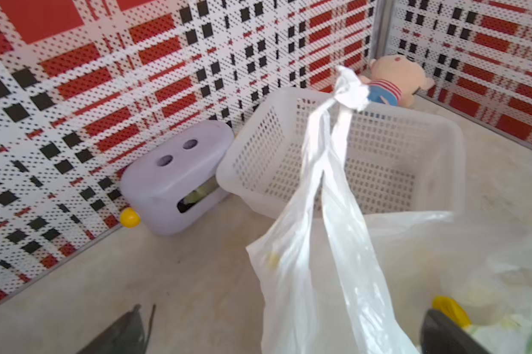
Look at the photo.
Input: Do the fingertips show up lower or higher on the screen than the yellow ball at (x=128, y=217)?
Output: Lower
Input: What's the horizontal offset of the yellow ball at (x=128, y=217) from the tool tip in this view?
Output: Left 0.242 meters
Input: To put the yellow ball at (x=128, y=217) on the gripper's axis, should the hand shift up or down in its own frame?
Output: Down
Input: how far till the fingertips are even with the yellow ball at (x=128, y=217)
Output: 0.313 meters
